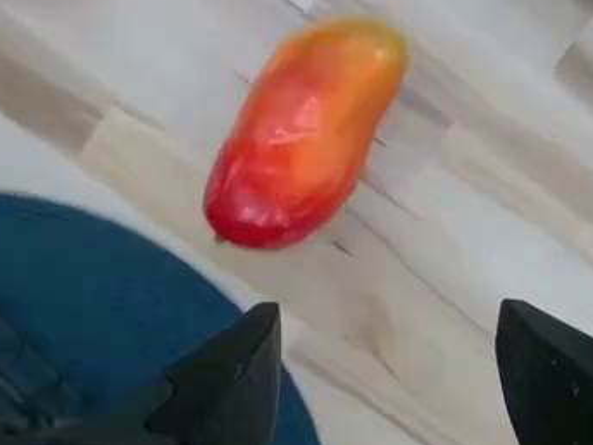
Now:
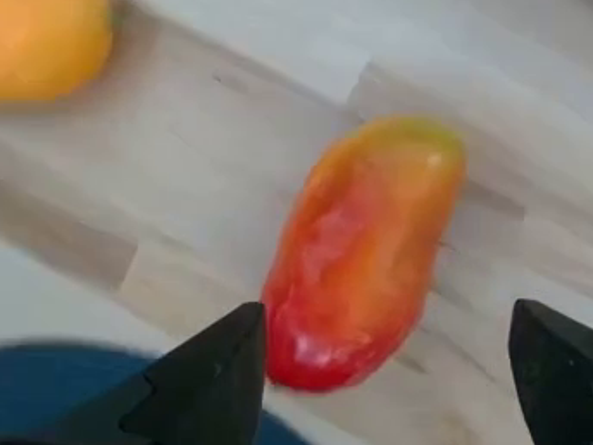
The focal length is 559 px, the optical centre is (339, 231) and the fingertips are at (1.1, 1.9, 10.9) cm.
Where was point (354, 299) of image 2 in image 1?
[296, 165]
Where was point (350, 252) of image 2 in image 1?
[298, 125]
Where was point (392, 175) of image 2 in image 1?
[344, 61]
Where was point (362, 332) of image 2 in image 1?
[300, 196]
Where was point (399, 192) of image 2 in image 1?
[348, 76]
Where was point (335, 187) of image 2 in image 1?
[293, 67]
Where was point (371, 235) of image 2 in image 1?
[318, 111]
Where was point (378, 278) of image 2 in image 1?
[320, 149]
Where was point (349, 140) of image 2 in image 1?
[310, 29]
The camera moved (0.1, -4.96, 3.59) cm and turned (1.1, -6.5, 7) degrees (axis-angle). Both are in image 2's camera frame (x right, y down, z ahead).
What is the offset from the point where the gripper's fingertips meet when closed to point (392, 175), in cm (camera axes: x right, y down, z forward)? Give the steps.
In image 1: (344, 61)
Lens distortion: small
With the camera's turn undone = (344, 61) rotated by (-1.1, 6.5, -7) degrees = (387, 69)
Disparity in y = 69 - 175 = -106 px
Pixels from centre = 69 - 231 = -162 px
Depth = (focal length * move down - pixels from centre * move ahead) / disparity = (559 * (-4.96) - (-162) * 3.59) / (-106) = (-2772.64 - (-581.58)) / (-106) = -2191.06 / (-106) = 20.7 cm
Right of the camera = (x - centre x) * depth / focal length = (392 - 339) * 20.7 / 559 = 2.0 cm
Down from the camera = (y - centre y) * depth / focal length = (175 - 231) * 20.7 / 559 = -2.1 cm
From the fingertips = (right, down, depth) - fingertips = (2.0, -2.1, 20.7) - (1.1, 1.9, 10.9) = (0.9, -4.0, 9.8) cm
If I closed now, would that point be between the fingertips? no
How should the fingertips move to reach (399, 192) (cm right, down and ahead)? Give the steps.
In image 1: (348, 76)
Lens distortion: small
With the camera's turn undone = (348, 76) rotated by (-1.1, 6.5, -7) degrees = (393, 83)
Disparity in y = 83 - 192 = -109 px
Pixels from centre = 83 - 231 = -148 px
Depth = (focal length * move down - pixels from centre * move ahead) / disparity = (559 * (-4.96) - (-148) * 3.59) / (-109) = (-2772.64 - (-531.32)) / (-109) = -2241.32 / (-109) = 20.6 cm
Right of the camera = (x - centre x) * depth / focal length = (399 - 339) * 20.6 / 559 = 2.2 cm
Down from the camera = (y - centre y) * depth / focal length = (192 - 231) * 20.6 / 559 = -1.4 cm
From the fingertips = (right, down, depth) - fingertips = (2.2, -1.4, 20.6) - (1.1, 1.9, 10.9) = (1.1, -3.3, 9.7) cm
If I closed now, would that point be between the fingertips? no
